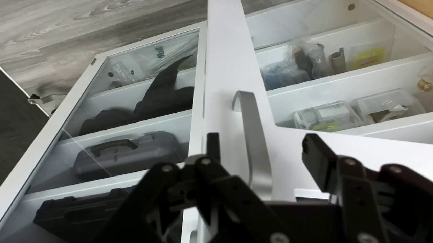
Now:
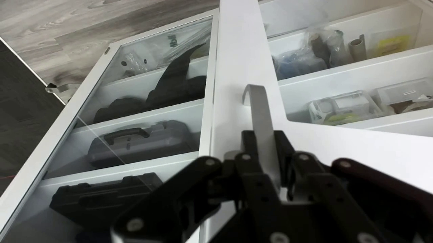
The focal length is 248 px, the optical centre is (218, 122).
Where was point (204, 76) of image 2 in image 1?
[192, 87]
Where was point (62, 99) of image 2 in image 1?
[45, 110]
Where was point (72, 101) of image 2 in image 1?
[57, 112]
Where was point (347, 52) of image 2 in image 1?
[328, 64]
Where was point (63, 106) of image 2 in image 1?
[47, 117]
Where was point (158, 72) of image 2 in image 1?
[146, 83]
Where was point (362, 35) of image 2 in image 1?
[341, 48]
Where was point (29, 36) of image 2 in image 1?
[12, 46]
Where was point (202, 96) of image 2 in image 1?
[190, 107]
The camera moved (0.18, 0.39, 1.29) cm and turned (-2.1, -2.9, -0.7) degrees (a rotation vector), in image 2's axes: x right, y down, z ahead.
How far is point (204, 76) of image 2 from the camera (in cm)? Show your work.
Match in image 1: (192, 87)
Lens distortion: small
Without the rotation = (192, 87) rotated by (2.1, 2.9, 0.7) degrees = (205, 78)
Parallax in y = 78 - 76 = 2 px, too small to triangulate
Estimated depth ≈ 96.5 cm
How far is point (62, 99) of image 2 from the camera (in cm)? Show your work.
Match in image 1: (45, 110)
Lens distortion: small
Without the rotation = (45, 110) rotated by (2.1, 2.9, 0.7) degrees = (63, 99)
Parallax in x = 63 - 62 = 1 px, too small to triangulate
Estimated depth ≈ 168.1 cm
